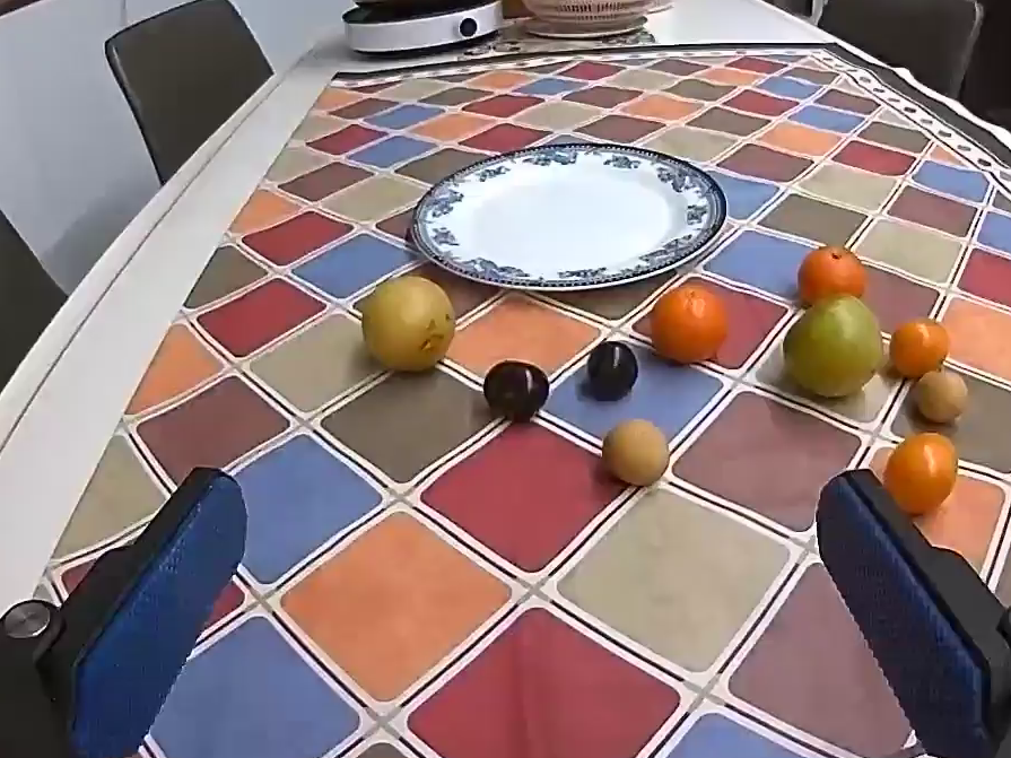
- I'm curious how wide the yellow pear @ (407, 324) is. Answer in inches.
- Roughly 1.9 inches.
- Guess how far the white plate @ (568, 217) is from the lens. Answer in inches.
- Roughly 19.2 inches.
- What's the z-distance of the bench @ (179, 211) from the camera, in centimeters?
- Roughly 56.8 centimeters.
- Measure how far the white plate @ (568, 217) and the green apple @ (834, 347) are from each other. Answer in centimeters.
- Roughly 23.7 centimeters.
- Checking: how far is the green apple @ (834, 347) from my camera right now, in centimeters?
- Roughly 29.2 centimeters.
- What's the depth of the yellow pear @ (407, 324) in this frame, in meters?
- Roughly 0.336 meters.
